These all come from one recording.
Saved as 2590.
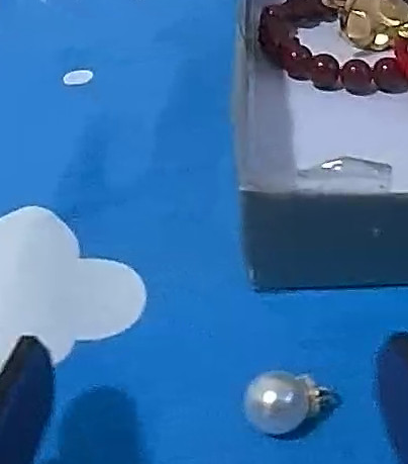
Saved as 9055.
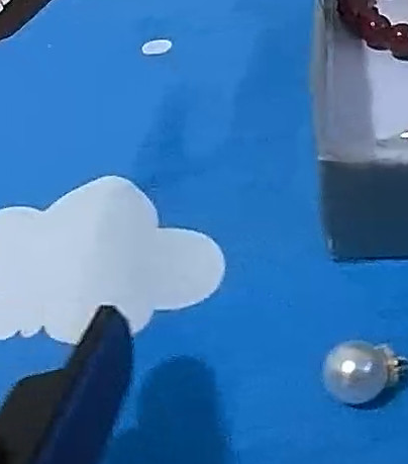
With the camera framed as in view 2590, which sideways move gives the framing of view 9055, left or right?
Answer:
left
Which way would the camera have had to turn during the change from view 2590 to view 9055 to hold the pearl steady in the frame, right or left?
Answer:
right
